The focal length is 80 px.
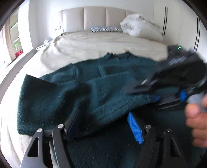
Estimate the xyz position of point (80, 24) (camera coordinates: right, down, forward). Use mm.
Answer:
(-460, -1264, 1106)

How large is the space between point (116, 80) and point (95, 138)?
12.8cm

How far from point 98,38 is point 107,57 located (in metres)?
0.46

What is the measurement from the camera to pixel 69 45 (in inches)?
17.19

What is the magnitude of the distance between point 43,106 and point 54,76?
0.09 meters

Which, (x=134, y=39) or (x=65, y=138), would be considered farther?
(x=134, y=39)

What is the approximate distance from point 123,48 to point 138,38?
679 mm

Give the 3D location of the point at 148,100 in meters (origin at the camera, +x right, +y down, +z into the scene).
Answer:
(0.072, 0.018, 0.113)

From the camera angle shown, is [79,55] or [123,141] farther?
[79,55]

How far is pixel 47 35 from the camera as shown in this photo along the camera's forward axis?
1167 millimetres

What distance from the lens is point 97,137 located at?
10.8 cm

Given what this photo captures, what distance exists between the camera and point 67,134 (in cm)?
6.2

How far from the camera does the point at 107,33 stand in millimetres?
956

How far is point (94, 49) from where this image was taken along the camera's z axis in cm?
35.3

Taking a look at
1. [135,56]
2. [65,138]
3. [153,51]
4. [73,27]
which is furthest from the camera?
[73,27]

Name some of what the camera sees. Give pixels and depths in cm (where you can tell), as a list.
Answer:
- white bundled duvet [139,27]: 73.4 cm
- dark teal sweater [51,98]: 13.5 cm
- bed [90,42]: 45.4 cm
- padded headboard [94,17]
- rumpled beige cover [80,47]: 38.0 cm
- zebra-print pillow [106,29]: 107.8 cm

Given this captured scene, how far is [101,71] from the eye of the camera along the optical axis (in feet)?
0.67

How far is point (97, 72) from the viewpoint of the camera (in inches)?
7.96
